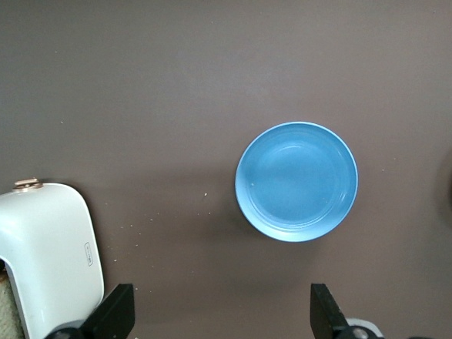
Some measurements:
1. From the wrist camera's view, on which side of the gripper, right or left, could another object sit while sharing the toaster's side?
a) left b) right
a
2. If only the left half of the picture were kept, would the toaster be cropped out?
a) yes b) no
b
